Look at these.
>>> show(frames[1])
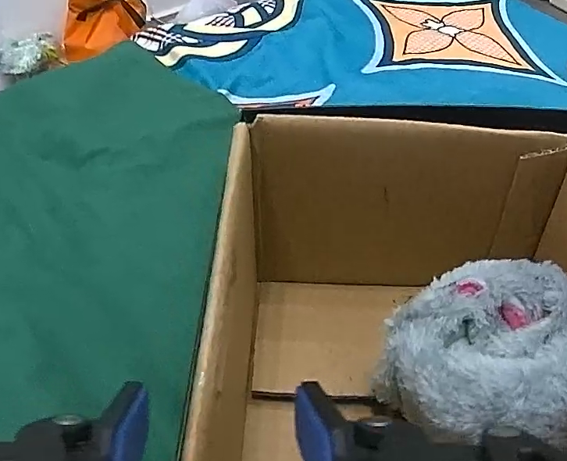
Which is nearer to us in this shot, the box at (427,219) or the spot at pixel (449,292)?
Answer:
I'd say the spot at pixel (449,292).
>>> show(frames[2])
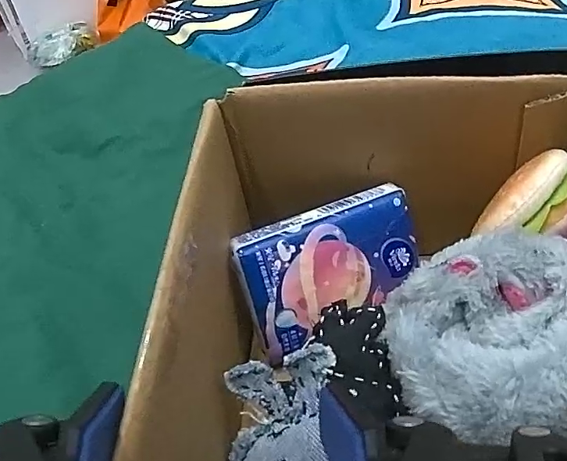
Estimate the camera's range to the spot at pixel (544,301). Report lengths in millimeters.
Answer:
About 158 mm.
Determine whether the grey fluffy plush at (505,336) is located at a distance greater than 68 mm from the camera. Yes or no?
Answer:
yes
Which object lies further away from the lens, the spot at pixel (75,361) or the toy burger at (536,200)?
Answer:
The spot at pixel (75,361) is farther.
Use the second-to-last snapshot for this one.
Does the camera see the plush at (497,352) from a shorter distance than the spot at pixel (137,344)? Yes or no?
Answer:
yes
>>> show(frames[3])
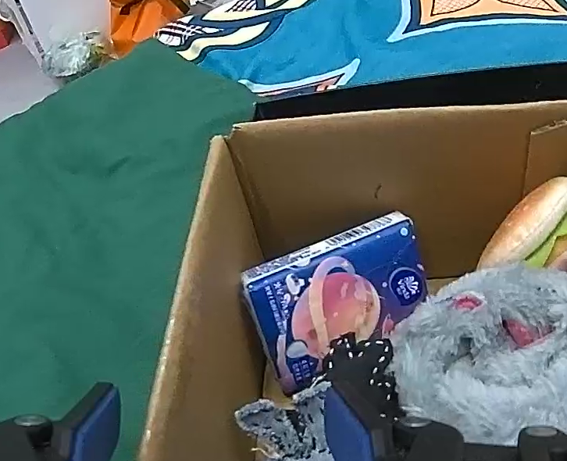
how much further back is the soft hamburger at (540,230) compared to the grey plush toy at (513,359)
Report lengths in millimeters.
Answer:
Estimated 31 mm.
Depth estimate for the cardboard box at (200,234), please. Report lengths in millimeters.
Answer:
187 mm, roughly.
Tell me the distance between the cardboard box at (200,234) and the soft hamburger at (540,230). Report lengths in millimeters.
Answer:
Approximately 116 mm.
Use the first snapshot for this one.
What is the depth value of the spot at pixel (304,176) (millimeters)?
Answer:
Looks like 252 mm.
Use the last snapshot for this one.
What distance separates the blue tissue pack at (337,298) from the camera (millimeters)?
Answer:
It's 217 mm away.
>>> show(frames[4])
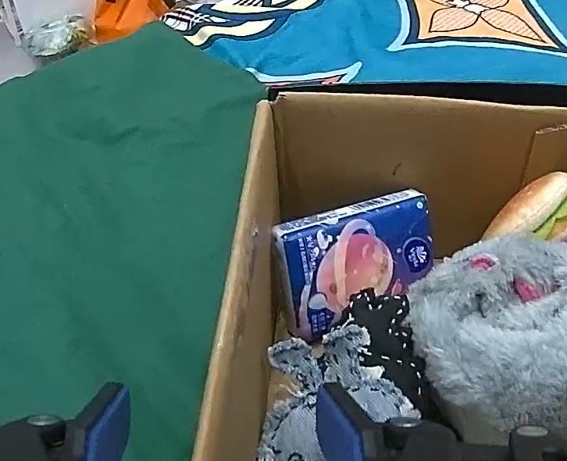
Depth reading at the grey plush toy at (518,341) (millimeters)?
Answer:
The grey plush toy at (518,341) sits about 174 mm away.
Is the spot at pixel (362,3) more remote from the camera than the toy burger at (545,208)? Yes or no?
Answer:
yes
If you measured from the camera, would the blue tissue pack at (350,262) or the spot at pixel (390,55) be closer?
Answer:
The nearer one is the blue tissue pack at (350,262).
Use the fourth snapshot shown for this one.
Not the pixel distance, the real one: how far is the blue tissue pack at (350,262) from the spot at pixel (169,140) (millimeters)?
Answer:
roughly 206 mm
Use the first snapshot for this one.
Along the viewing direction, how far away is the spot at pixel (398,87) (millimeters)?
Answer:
Depth: 452 mm.
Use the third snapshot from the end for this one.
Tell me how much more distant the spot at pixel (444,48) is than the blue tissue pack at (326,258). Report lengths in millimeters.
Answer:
189 mm behind.
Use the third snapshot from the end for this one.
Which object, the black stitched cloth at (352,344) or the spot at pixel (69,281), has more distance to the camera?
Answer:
It would be the spot at pixel (69,281).
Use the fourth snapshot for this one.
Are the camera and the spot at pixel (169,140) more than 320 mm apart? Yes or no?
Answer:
yes
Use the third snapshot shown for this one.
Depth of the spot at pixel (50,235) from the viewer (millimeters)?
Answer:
I'd estimate 362 mm.
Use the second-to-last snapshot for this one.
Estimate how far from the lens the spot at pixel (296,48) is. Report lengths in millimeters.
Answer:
Roughly 451 mm from the viewpoint.
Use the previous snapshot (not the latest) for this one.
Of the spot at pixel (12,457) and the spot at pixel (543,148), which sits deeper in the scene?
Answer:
It's the spot at pixel (543,148).
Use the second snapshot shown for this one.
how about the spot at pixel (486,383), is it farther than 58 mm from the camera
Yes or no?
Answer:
yes
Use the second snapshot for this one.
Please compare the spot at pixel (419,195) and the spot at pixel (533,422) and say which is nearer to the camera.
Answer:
The spot at pixel (533,422) is closer.
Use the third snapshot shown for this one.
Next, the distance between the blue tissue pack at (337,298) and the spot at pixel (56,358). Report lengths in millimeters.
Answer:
Around 166 mm, point to point.
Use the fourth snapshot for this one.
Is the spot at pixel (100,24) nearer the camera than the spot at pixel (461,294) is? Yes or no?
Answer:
no
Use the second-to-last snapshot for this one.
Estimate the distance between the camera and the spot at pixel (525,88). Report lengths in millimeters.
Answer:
That's 330 mm.
